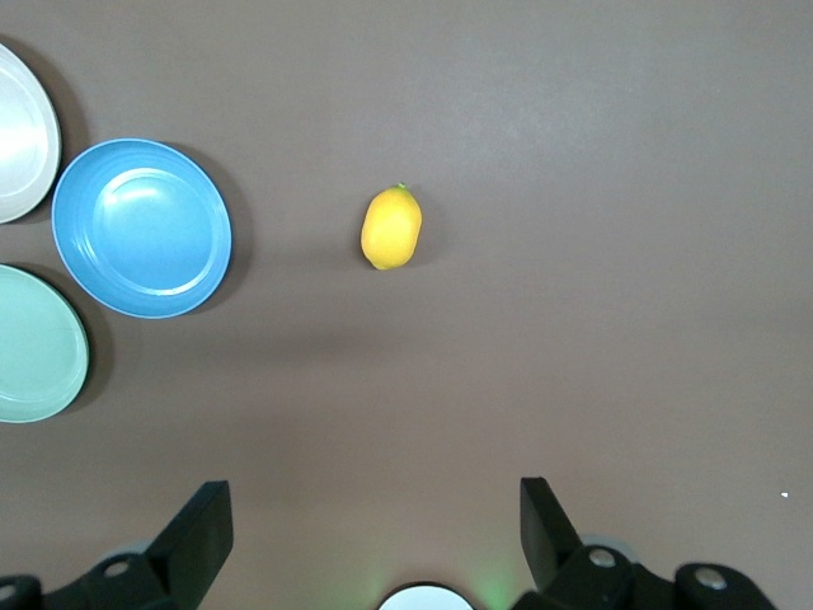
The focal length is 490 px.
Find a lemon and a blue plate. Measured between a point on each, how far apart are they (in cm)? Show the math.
Lemon: pixel (390, 229), depth ≈ 50.0 cm
Blue plate: pixel (142, 228), depth ≈ 55.5 cm
Offset in the image plane ≈ 28.4 cm
Depth offset = 55.5 − 50.0 = 5.5 cm
Straight-line distance = √(offset in the image plane² + depth offset²) = √(28.4² + 5.5²) = 28.9 cm
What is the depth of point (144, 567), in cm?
10.4
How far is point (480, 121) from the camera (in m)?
0.530
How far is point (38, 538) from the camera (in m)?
0.676
